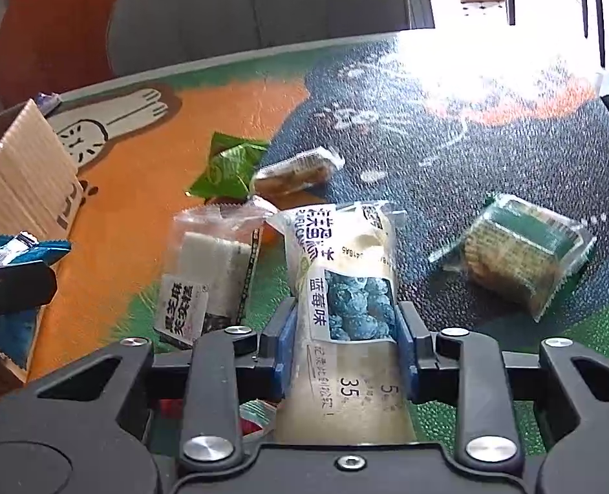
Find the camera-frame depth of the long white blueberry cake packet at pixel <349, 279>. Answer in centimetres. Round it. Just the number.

13

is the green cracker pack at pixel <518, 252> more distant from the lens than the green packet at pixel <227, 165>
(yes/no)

no

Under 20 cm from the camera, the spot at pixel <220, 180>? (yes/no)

no

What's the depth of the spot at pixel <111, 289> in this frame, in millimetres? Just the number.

312

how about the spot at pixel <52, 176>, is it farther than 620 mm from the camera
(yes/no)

no

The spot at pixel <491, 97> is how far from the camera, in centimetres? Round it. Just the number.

35

